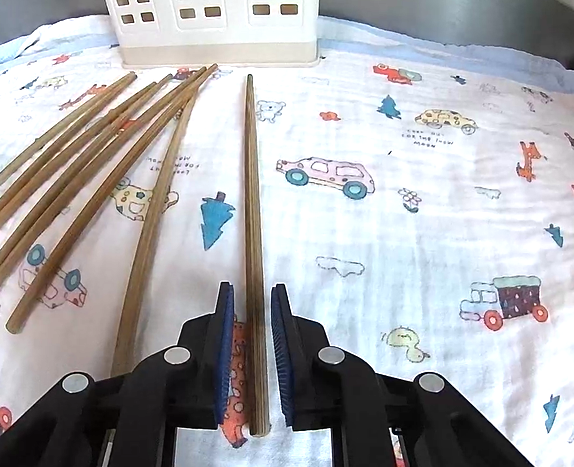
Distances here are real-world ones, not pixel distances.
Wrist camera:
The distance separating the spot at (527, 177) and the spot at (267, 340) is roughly 20.5 cm.
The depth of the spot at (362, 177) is 18.1 cm.
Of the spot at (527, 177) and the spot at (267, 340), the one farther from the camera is the spot at (527, 177).
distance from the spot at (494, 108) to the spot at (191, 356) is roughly 29.4 cm
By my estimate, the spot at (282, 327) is 9.5 cm from the camera.
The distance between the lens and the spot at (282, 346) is 9.0 cm.
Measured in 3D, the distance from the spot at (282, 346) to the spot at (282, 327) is 0.6 cm.
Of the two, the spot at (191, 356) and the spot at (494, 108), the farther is the spot at (494, 108).
